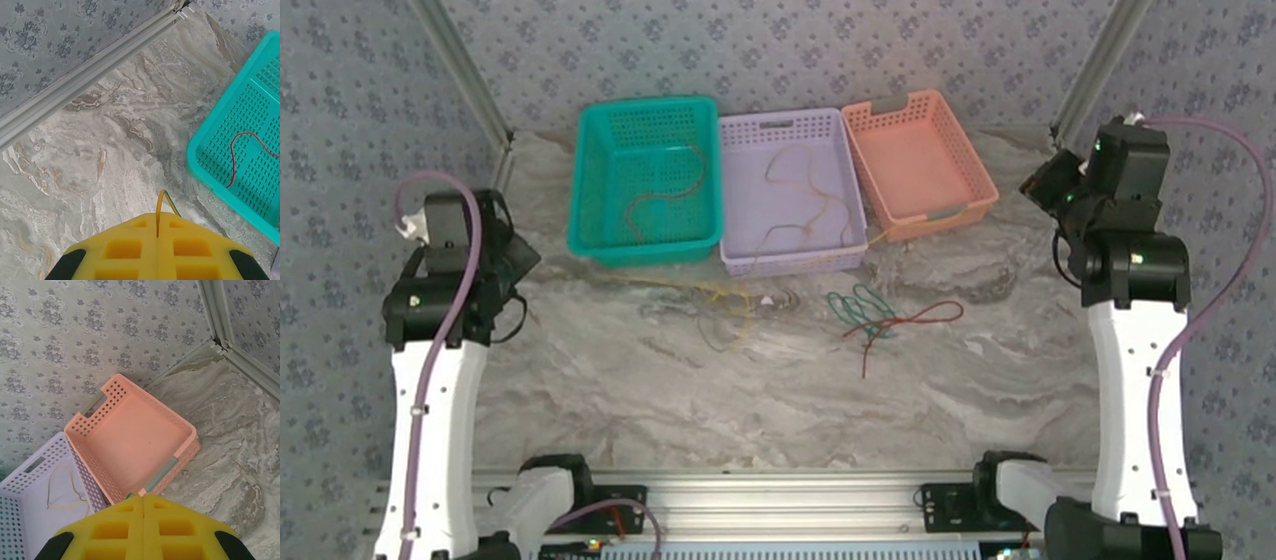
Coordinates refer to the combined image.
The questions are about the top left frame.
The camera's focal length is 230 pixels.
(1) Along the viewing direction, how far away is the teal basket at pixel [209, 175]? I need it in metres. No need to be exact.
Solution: About 0.30m from the camera.
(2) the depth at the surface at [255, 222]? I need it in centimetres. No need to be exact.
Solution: Maybe 30cm.
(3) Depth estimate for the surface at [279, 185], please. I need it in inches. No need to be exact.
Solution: I'd say 17in.
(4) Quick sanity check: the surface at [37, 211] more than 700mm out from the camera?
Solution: No
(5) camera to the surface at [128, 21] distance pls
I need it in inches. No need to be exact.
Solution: The depth is 20in.
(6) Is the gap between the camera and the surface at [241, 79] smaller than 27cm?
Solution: No
